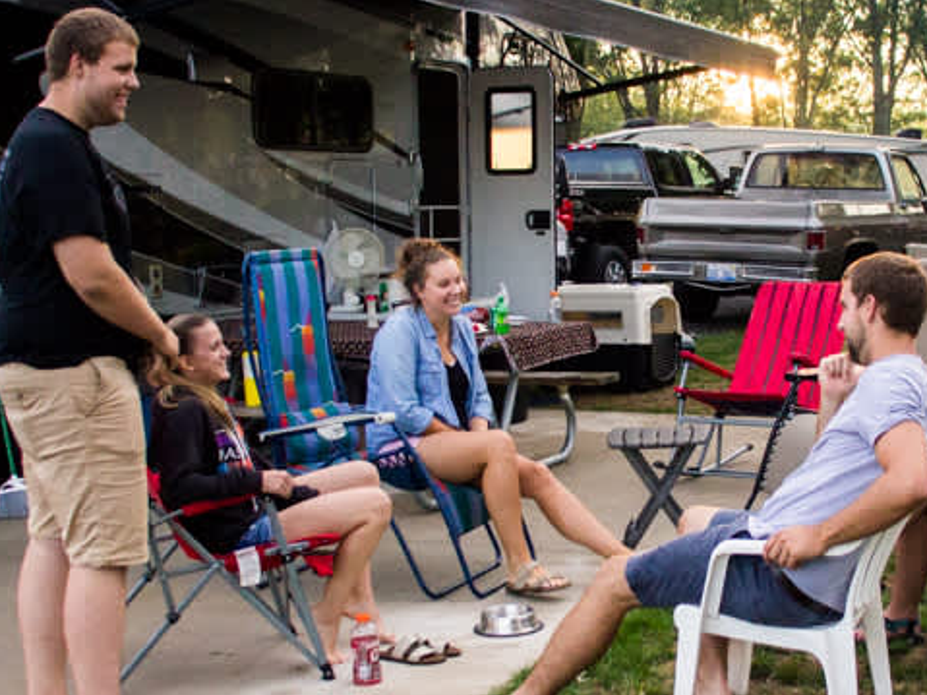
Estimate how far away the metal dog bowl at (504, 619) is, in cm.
465.2
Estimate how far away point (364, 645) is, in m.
4.133
